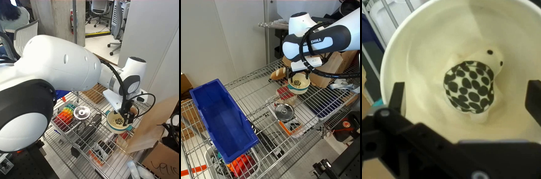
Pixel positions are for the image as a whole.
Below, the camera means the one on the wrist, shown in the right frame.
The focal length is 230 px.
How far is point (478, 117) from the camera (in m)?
0.210
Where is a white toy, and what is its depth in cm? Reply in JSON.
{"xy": [470, 88], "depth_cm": 20.3}
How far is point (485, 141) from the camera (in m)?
0.098
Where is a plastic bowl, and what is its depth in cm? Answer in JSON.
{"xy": [428, 32], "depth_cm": 18.1}
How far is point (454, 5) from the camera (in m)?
0.162
